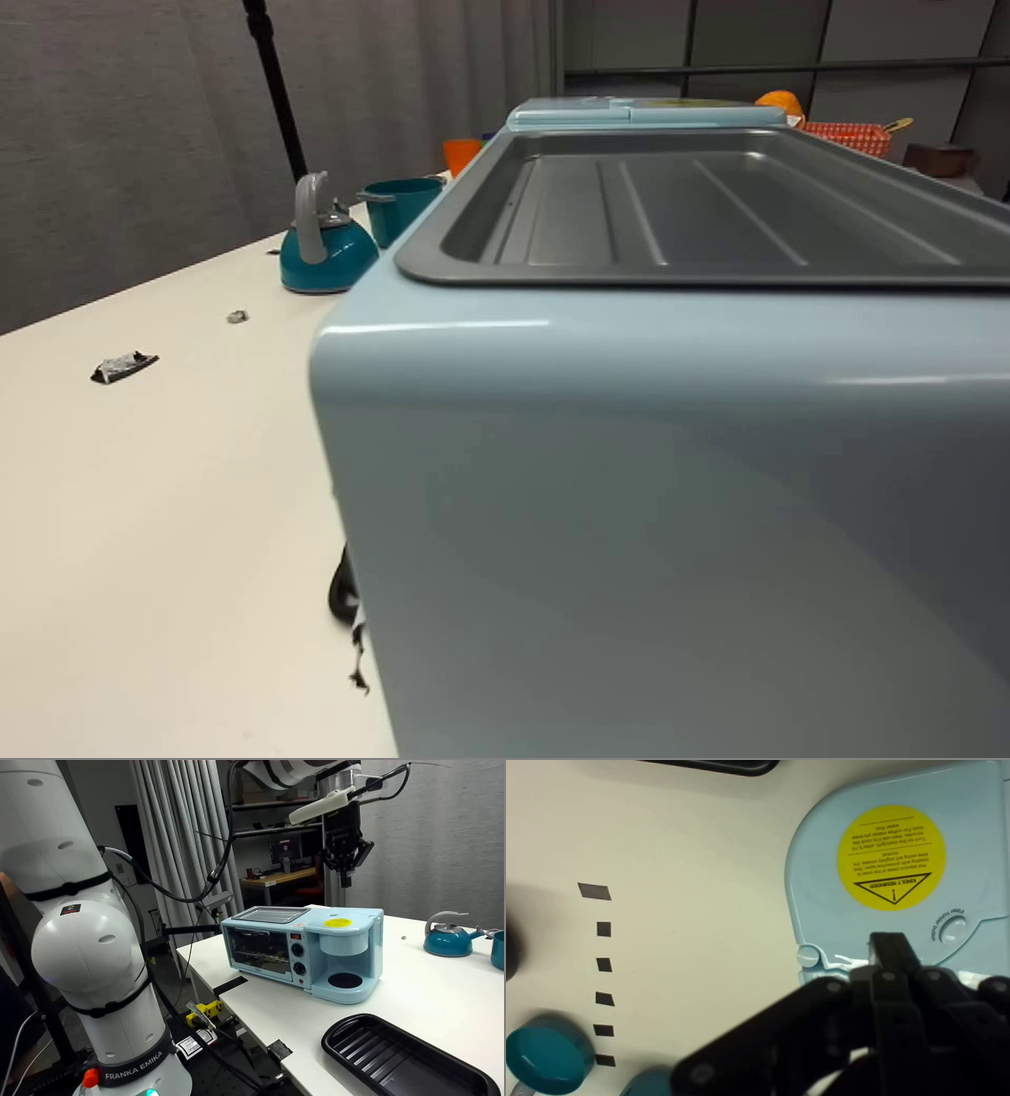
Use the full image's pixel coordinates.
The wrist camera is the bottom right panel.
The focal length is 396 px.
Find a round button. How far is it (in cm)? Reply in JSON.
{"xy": [953, 930], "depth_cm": 24.8}
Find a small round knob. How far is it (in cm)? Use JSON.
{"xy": [808, 955], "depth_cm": 26.2}
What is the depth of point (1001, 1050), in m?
0.09
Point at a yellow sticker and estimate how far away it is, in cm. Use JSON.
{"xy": [892, 857], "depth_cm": 23.8}
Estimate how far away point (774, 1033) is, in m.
0.10
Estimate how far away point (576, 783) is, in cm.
44.5
